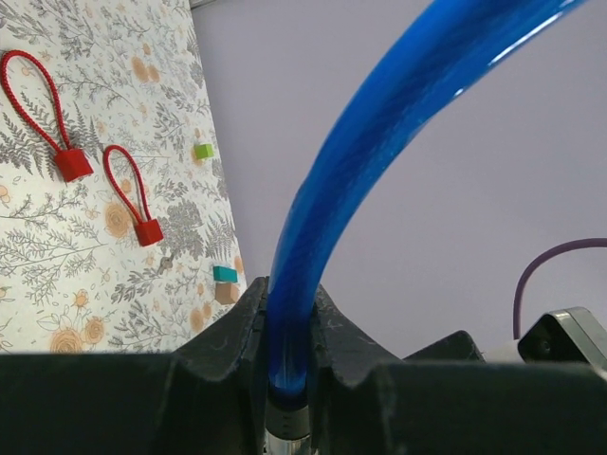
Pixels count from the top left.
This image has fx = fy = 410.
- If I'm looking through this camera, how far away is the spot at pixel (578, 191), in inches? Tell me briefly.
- About 29.8 in.
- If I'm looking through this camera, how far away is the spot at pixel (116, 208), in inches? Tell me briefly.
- About 20.2 in.
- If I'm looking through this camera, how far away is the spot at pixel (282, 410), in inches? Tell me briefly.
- About 4.5 in.
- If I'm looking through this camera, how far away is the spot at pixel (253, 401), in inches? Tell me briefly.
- About 3.1 in.
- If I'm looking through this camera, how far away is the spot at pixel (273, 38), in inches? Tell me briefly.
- About 34.0 in.
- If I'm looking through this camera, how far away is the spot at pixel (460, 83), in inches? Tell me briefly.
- About 2.6 in.
